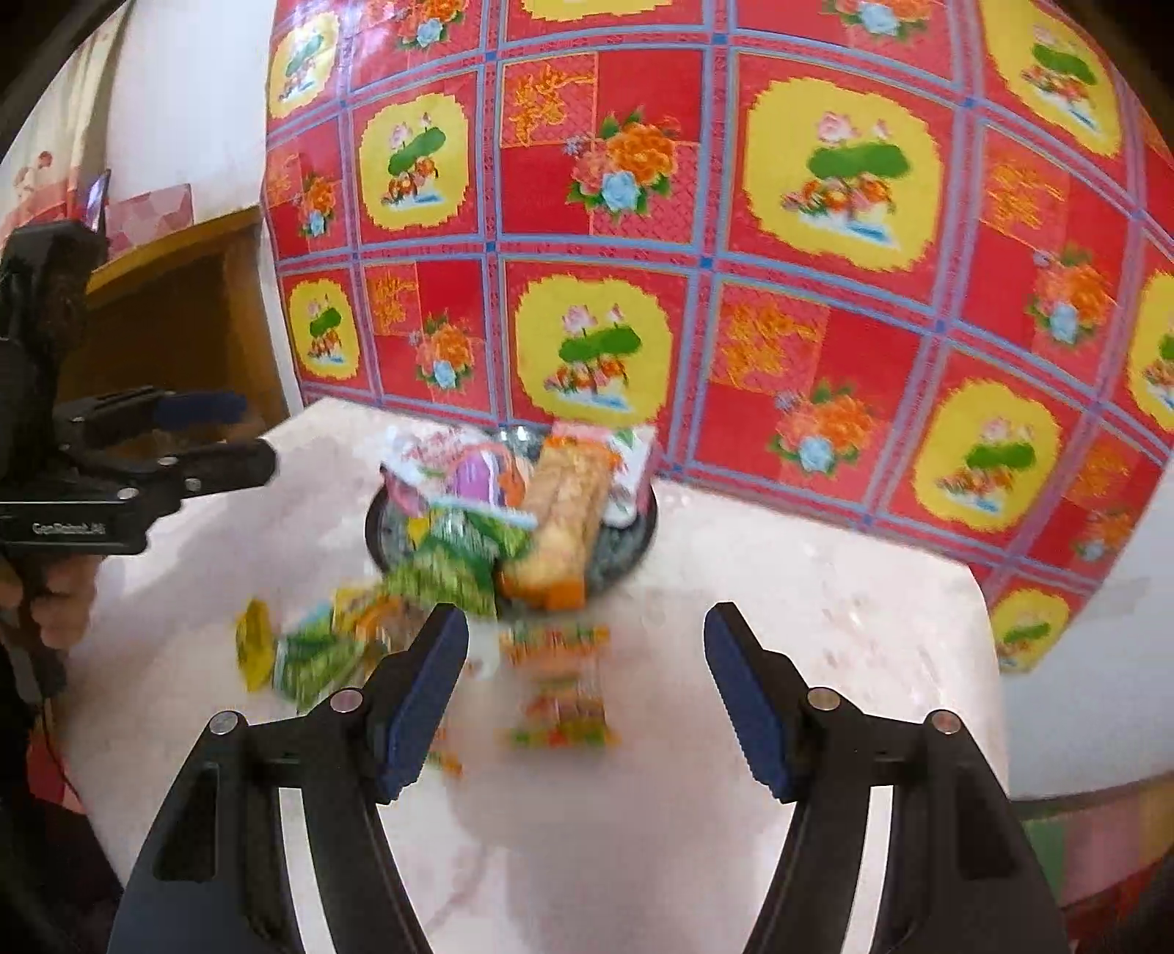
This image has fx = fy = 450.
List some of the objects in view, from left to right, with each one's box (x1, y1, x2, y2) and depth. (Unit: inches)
yellow candy wrapper: [236, 599, 276, 692]; 6.7 in
green snack packet: [272, 604, 365, 714]; 5.9 in
yellow candy wrapper: [331, 585, 382, 635]; 7.7 in
dark round plate: [365, 426, 658, 618]; 9.7 in
green snack packet: [384, 508, 530, 619]; 7.3 in
yellow candy wrapper: [406, 514, 431, 548]; 9.0 in
orange bread package: [499, 437, 616, 611]; 9.0 in

